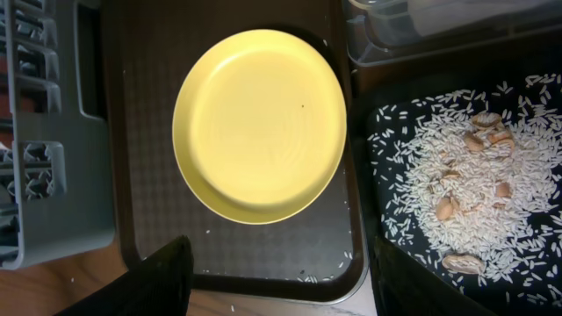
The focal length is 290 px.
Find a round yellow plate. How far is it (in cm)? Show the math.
Position in the image: (258, 125)
Endpoints: (259, 30), (259, 223)
Apparent size = 223 - 30 = 193 px
True size: about 19.3 cm
Distance from the camera = focal length * true size / apparent size = 290 * 19.3 / 193 = 29.0 cm
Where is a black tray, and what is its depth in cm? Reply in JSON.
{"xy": [405, 282], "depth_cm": 6.7}
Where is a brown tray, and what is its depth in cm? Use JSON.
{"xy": [252, 258], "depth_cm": 29.4}
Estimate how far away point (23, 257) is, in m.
0.291
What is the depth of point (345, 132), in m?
0.250
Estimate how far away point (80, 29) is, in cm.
36.3
